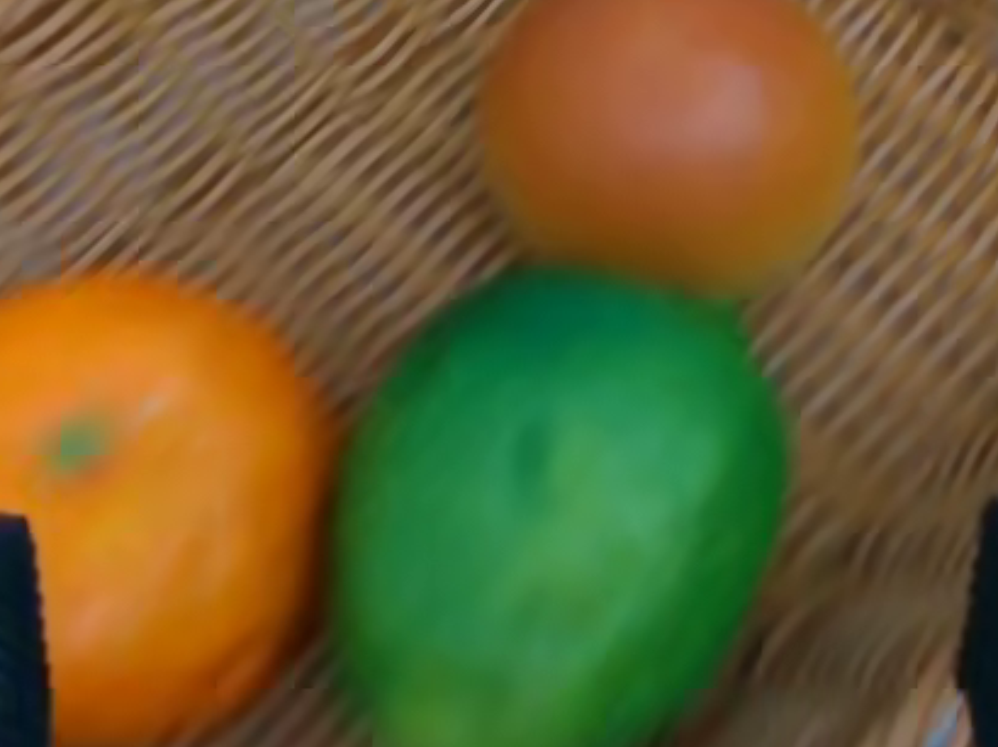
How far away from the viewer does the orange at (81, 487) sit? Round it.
21 centimeters
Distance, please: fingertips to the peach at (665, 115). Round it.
14 centimeters
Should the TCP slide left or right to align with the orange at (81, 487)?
Left
